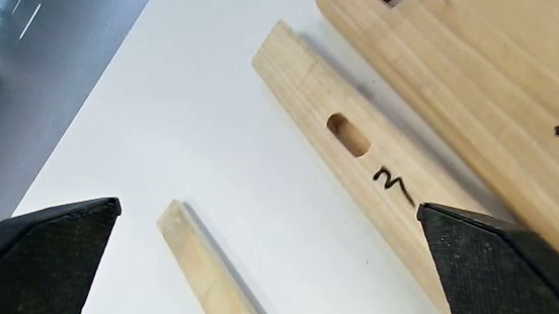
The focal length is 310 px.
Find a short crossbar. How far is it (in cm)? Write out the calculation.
Pixel: (219, 290)
Endpoints: (198, 298), (237, 276)
Apparent size = √((237 − 198)² + (298 − 276)²) = 45 px
True size ≈ 2.7 cm
Distance = focal length × true size ÷ apparent size = 310 × 2.7 ÷ 45 = 18.6 cm
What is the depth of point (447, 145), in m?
0.152
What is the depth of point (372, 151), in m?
0.149
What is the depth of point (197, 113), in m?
0.275
